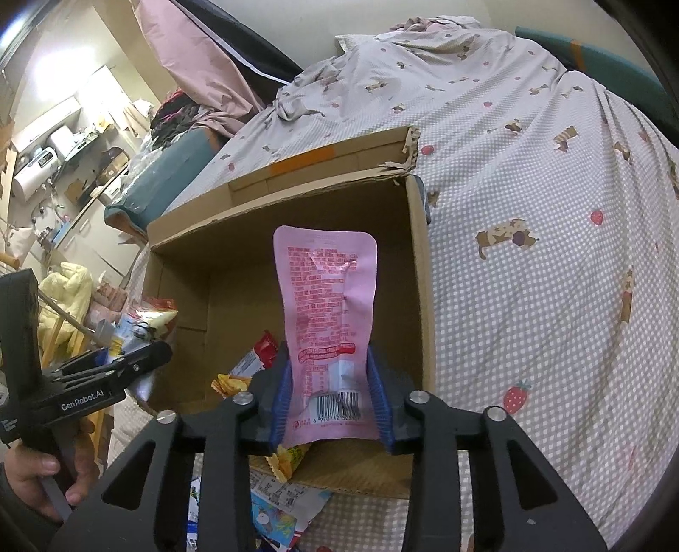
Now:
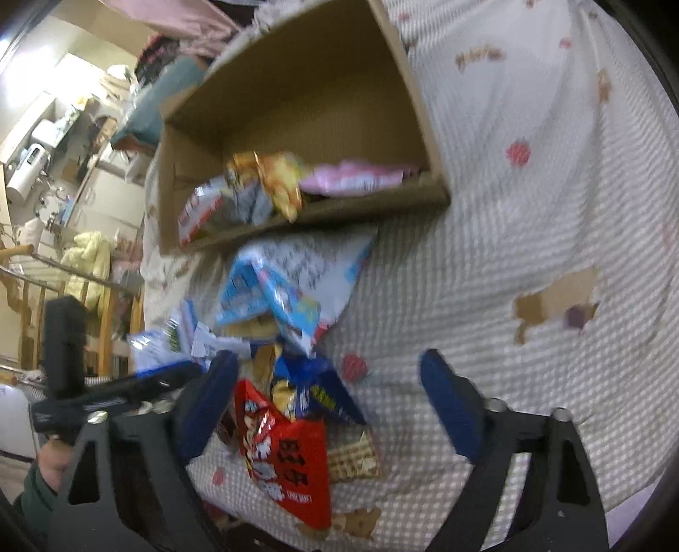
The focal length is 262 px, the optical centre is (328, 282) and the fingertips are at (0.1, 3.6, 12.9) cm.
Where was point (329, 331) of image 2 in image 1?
[304, 532]
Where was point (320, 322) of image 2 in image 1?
[295, 532]
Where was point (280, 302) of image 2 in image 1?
[261, 524]
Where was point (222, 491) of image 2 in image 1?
out of view
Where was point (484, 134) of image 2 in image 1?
[487, 367]
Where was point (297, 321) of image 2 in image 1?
[275, 537]
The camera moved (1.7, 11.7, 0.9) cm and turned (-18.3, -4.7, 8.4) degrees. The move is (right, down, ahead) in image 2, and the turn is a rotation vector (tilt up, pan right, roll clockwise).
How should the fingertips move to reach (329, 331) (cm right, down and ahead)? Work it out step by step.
Match in image 1: (304, 532)
Lens distortion: too large to triangulate
Depth ≈ 20.9 cm
Right of the camera = (x - centre x) · depth / focal length = (329 - 328) · 20.9 / 262 = 0.1 cm
Down from the camera = (y - centre y) · depth / focal length = (331 - 282) · 20.9 / 262 = 3.9 cm
Offset = (right, down, depth) - fingertips = (0.1, 3.9, 20.9) - (0.1, 3.6, 12.9) = (0.0, 0.3, 8.0) cm
Would the fingertips close on that exact spot? no
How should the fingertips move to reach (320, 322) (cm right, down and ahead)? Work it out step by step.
Match in image 1: (295, 532)
Lens distortion: too large to triangulate
Depth ≈ 17.7 cm
Right of the camera = (x - centre x) · depth / focal length = (320 - 328) · 17.7 / 262 = -0.5 cm
Down from the camera = (y - centre y) · depth / focal length = (322 - 282) · 17.7 / 262 = 2.7 cm
Offset = (right, down, depth) - fingertips = (-0.5, 2.7, 17.7) - (0.1, 3.6, 12.9) = (-0.6, -0.9, 4.8) cm
Would the fingertips close on that exact spot? no
